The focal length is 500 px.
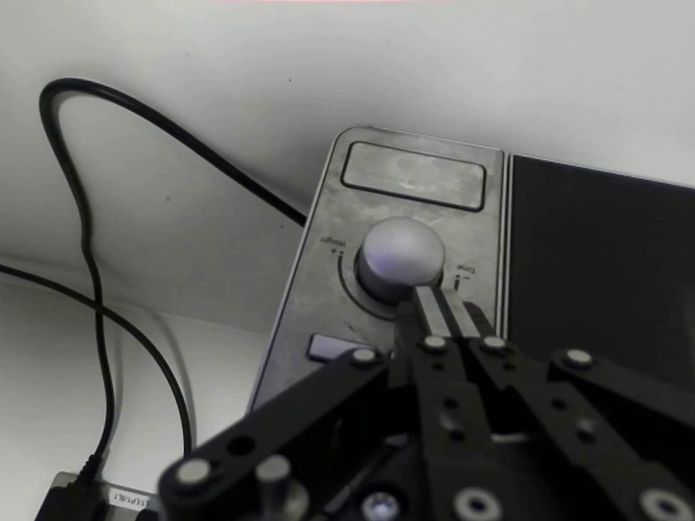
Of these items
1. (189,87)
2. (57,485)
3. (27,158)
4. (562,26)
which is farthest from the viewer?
(57,485)

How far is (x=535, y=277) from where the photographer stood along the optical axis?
19.0 centimetres

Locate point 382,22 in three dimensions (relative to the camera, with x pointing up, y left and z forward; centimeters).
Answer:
(9.7, -1.4, 20.3)

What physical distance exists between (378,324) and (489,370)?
0.062 metres

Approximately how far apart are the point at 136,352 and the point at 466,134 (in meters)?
0.387

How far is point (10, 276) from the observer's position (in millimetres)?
509

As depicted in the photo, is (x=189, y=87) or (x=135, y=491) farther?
(x=135, y=491)

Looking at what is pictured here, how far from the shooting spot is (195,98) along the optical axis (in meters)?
0.256

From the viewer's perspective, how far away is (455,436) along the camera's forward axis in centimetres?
8.7

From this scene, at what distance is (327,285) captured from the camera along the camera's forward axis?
0.182m

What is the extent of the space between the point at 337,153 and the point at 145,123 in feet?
0.427

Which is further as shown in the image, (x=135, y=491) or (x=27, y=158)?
(x=135, y=491)

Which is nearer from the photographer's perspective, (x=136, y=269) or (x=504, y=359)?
(x=504, y=359)

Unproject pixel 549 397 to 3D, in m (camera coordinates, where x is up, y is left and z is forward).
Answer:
(-0.027, -0.040, 0.099)

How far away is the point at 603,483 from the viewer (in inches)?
2.95

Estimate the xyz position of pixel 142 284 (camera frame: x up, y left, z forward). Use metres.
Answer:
(-0.023, 0.191, 0.458)

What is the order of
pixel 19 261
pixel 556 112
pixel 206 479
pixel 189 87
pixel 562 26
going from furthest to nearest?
pixel 19 261 > pixel 189 87 > pixel 556 112 > pixel 562 26 > pixel 206 479

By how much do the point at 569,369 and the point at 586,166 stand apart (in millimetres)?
140

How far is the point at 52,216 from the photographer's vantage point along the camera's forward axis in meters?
0.389

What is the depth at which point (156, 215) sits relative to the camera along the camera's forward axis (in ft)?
1.174

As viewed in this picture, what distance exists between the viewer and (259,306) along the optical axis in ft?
1.471

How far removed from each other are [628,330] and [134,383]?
0.428 m

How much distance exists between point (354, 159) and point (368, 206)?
0.026 meters
